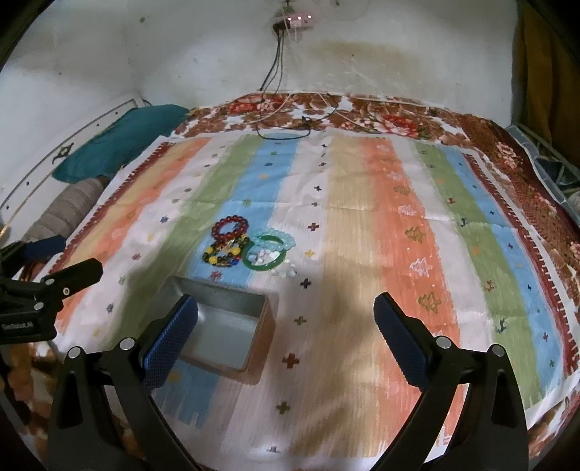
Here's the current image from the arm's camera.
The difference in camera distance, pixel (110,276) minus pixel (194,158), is -31.4 cm.
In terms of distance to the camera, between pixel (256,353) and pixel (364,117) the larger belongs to pixel (364,117).
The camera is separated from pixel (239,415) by 18.3 cm.
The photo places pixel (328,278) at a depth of 31.4 cm.
